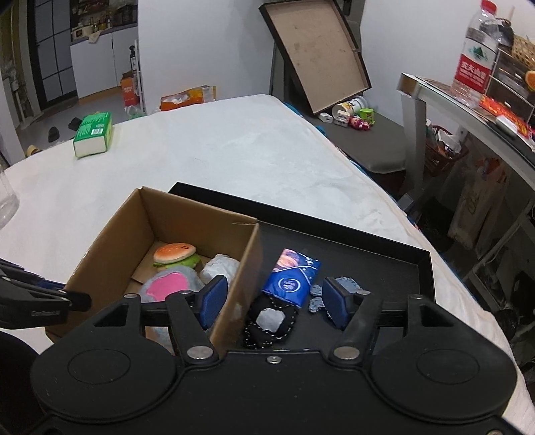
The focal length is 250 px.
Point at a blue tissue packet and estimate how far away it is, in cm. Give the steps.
Pixel: (290, 280)
Endpoints: (273, 268), (310, 285)
Span in pixels = √((310 − 273)² + (285 − 268)²) = 41 px
True span ≈ 4.5 cm
Depth = focal length × true span ÷ span in pixels = 250 × 4.5 ÷ 41 = 27.4 cm
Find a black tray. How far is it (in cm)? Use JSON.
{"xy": [393, 269], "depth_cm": 31.0}
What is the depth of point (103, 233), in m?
0.196
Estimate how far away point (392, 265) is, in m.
0.314
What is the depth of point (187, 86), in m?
1.277
